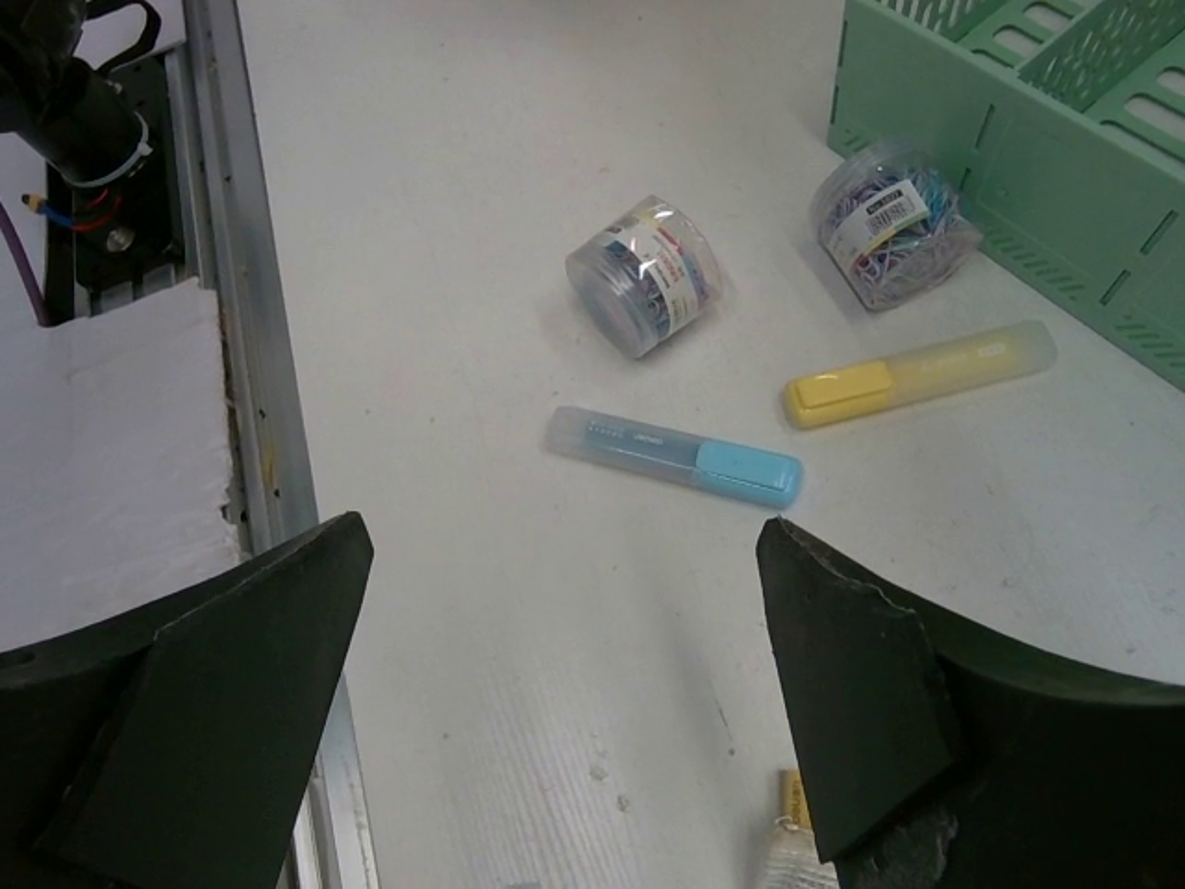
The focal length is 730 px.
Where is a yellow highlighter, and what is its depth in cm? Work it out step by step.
Location: (1019, 350)
Edges: (788, 408), (1052, 342)
Span in the image = √((1052 - 788)² + (408 - 342)²) = 272 px
Physical span ≈ 11.9 cm
Distance from the camera = focal length × physical span / span in the image = 730 × 11.9 / 272 = 31.9 cm
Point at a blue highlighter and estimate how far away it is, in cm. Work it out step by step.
Location: (723, 467)
Edges: (550, 424), (798, 486)
Span in the image = √((798 - 550)² + (486 - 424)²) = 256 px
Physical span ≈ 12.1 cm
Distance from the camera = focal length × physical span / span in the image = 730 × 12.1 / 256 = 34.5 cm
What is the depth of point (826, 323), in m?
0.35
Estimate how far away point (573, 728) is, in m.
0.30
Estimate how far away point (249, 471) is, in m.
0.39
